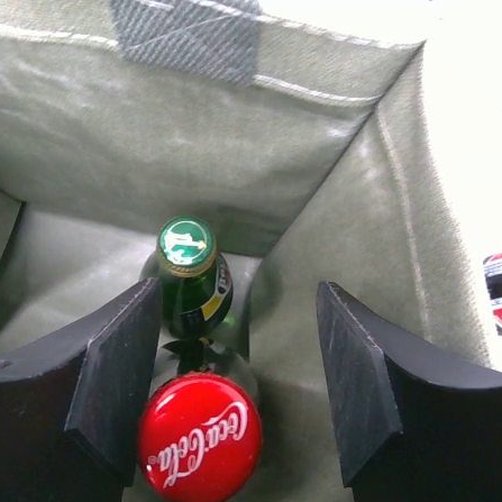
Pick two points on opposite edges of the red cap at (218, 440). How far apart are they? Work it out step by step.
Real size ≈ 2.6 cm
Endpoints: (139, 440), (261, 440)
Size in pixels = 261 − 139 = 122 px
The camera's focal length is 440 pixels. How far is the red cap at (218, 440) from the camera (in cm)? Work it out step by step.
Distance = focal length × real size / size in pixels = 440 × 2.6 / 122 = 9.4 cm
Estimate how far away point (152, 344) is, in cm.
13.5
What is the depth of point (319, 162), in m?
0.20
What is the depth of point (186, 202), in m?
0.28
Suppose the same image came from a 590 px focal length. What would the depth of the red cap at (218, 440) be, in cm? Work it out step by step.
Distance = focal length × real size / size in pixels = 590 × 2.6 / 122 = 12.6 cm
